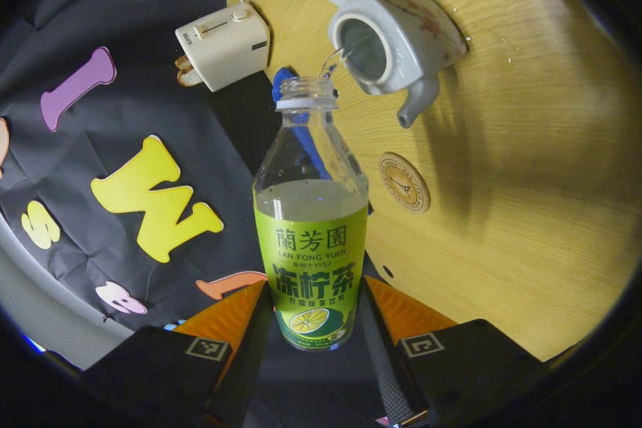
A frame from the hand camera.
Would the bottle go between two walls 0.1 metres apart? True or false? true
Tell me the distance from the viewpoint to the bottle. Tell me briefly. Approximately 0.093 metres.
